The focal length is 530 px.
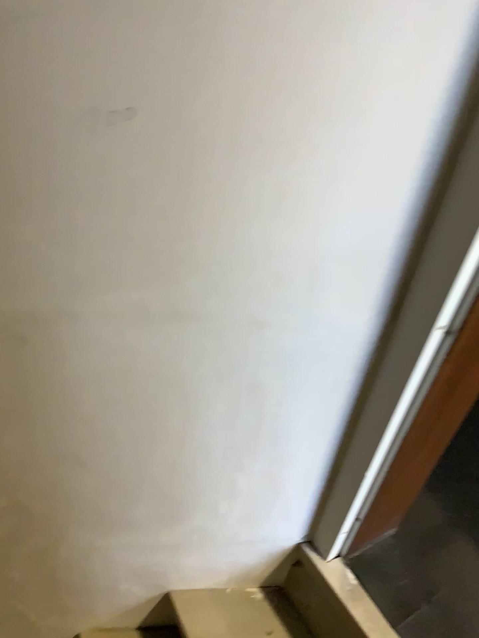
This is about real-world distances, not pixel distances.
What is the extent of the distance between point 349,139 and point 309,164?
0.12 feet

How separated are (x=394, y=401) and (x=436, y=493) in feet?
1.54

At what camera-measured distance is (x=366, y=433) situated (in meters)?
0.68

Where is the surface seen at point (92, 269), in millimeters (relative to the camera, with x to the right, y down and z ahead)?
(-140, -41, 509)

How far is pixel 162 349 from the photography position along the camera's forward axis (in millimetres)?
585

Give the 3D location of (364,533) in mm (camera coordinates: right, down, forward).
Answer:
(212, 373, 896)

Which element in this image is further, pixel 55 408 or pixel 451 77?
pixel 55 408

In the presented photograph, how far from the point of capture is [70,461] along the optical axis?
701 millimetres

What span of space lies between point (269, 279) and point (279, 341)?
89 millimetres

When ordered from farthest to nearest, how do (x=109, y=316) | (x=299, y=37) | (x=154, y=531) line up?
(x=154, y=531)
(x=109, y=316)
(x=299, y=37)

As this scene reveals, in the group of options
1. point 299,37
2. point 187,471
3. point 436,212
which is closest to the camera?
point 299,37

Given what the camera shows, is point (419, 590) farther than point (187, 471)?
Yes

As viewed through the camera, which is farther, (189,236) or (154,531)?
(154,531)

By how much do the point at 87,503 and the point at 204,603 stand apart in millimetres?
363

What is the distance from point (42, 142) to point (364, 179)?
0.27 meters

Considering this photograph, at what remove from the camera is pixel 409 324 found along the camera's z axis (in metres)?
0.57

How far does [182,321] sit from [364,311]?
192 mm

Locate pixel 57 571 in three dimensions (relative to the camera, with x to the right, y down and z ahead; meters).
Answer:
(-0.31, 0.44, 0.91)

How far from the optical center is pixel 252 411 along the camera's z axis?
2.18 ft

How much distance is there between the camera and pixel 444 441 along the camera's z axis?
28.2 inches

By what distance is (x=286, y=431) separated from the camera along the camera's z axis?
2.28 feet

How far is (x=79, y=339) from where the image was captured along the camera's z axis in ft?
1.87

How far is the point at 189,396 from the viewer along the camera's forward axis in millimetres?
640
